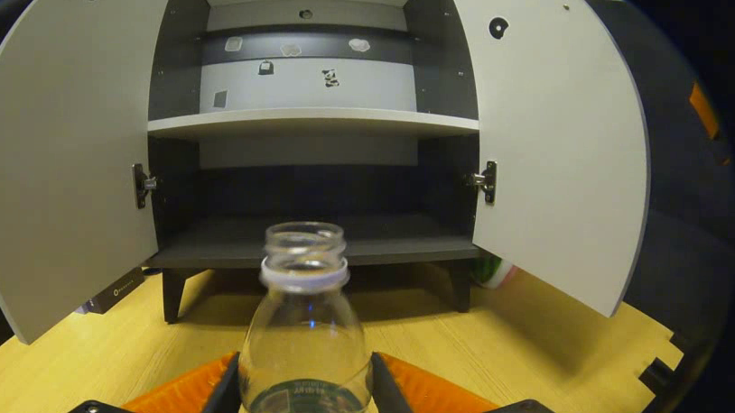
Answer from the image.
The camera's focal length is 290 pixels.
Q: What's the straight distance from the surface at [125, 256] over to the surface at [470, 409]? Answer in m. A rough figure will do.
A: 0.33
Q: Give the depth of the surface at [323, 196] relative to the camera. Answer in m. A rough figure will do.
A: 0.59
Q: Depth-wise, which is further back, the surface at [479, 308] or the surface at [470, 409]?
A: surface at [479, 308]
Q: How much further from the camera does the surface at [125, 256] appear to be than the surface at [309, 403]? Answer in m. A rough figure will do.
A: 0.14
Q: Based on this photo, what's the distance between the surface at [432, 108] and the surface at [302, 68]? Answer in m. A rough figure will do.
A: 0.29
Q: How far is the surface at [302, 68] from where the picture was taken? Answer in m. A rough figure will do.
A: 0.56
